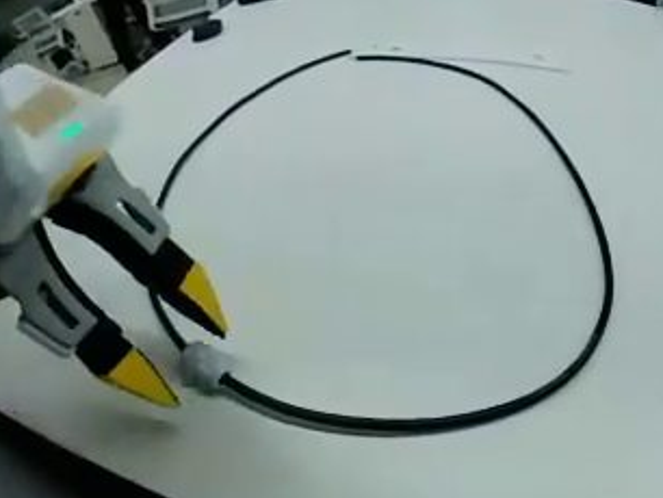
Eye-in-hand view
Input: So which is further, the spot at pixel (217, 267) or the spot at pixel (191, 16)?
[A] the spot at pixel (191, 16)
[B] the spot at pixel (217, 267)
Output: A
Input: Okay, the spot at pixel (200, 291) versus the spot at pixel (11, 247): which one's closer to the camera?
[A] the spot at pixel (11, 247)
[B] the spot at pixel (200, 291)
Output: A
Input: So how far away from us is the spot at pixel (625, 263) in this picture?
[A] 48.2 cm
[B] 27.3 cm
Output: B
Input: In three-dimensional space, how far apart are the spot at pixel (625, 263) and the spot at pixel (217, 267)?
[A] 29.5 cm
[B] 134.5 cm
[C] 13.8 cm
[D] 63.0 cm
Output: A
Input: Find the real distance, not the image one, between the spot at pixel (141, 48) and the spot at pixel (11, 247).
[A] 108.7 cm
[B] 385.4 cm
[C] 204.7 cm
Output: B
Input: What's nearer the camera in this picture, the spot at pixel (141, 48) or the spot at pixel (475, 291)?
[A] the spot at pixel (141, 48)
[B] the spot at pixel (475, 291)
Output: B
